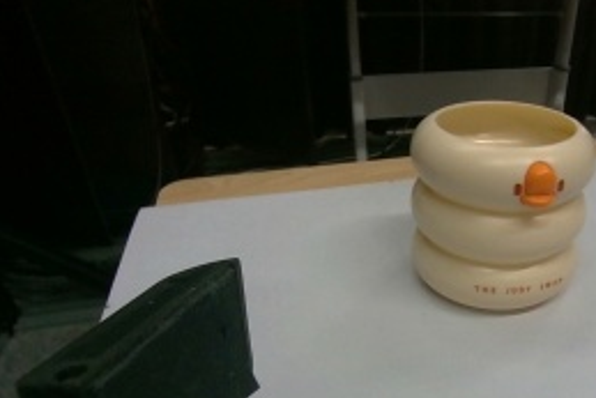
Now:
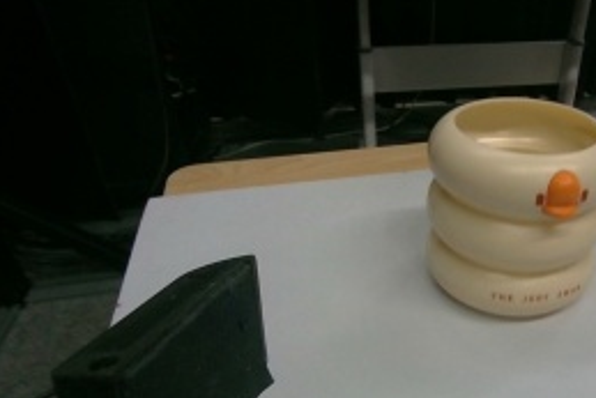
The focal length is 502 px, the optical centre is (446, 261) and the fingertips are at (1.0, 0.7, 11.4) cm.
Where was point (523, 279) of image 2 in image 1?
[505, 272]
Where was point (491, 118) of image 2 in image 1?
[471, 119]
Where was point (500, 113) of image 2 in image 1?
[480, 114]
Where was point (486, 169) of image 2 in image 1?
[465, 162]
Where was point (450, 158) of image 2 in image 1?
[430, 153]
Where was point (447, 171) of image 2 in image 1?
[429, 167]
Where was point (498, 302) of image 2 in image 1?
[481, 295]
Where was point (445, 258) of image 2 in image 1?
[429, 255]
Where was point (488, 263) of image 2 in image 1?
[471, 256]
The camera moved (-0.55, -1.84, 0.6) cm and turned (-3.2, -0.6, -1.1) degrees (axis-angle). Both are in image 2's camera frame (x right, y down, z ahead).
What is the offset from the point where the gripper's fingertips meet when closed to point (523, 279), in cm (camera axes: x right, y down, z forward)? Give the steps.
Same point in image 1: (505, 272)
Lens distortion: small
Without the rotation = (505, 272) rotated by (3.2, 0.6, 1.1) degrees = (510, 245)
Parallax in y = 245 - 279 = -34 px
Pixels from centre = 245 - 261 = -16 px
Depth = (focal length * move down - pixels from centre * move ahead) / parallax = (502 * (-1.84) - (-16) * 0.6) / (-34) = (-923.68 - (-9.6)) / (-34) = -914.08 / (-34) = 26.9 cm
Right of the camera = (x - centre x) * depth / focal length = (523 - 446) * 26.9 / 502 = 4.1 cm
Down from the camera = (y - centre y) * depth / focal length = (279 - 261) * 26.9 / 502 = 1.0 cm
From the fingertips = (right, down, depth) - fingertips = (4.1, 1.0, 26.9) - (1.0, 0.7, 11.4) = (3.1, 0.3, 15.5) cm
Between the fingers? no
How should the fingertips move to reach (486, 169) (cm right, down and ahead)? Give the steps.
Same point in image 1: (465, 162)
Lens distortion: small
Without the rotation = (465, 162) rotated by (3.2, 0.6, 1.1) degrees = (473, 133)
Parallax in y = 133 - 169 = -36 px
Pixels from centre = 133 - 261 = -128 px
Depth = (focal length * move down - pixels from centre * move ahead) / parallax = (502 * (-1.84) - (-128) * 0.6) / (-36) = (-923.68 - (-76.8)) / (-36) = -846.88 / (-36) = 23.5 cm
Right of the camera = (x - centre x) * depth / focal length = (486 - 446) * 23.5 / 502 = 1.9 cm
Down from the camera = (y - centre y) * depth / focal length = (169 - 261) * 23.5 / 502 = -4.3 cm
From the fingertips = (right, down, depth) - fingertips = (1.9, -4.3, 23.5) - (1.0, 0.7, 11.4) = (0.9, -5.0, 12.1) cm
Between the fingers? no
